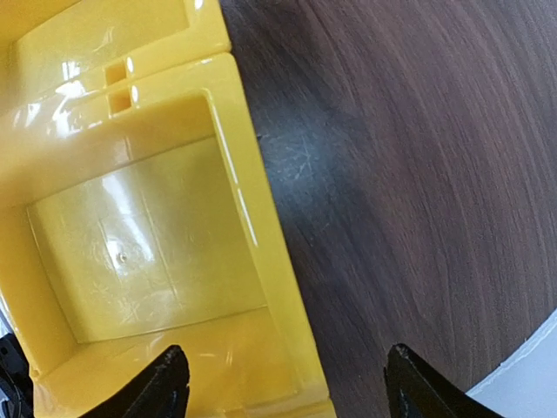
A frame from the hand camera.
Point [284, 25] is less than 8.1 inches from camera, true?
Yep.
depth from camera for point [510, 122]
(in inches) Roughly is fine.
7 inches.
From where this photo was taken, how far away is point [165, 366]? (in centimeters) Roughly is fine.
7 centimeters.
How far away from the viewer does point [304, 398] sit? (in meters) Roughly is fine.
0.09 meters.
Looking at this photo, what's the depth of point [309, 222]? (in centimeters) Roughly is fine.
16 centimeters.
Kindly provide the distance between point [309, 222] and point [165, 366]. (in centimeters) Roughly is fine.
11 centimeters.
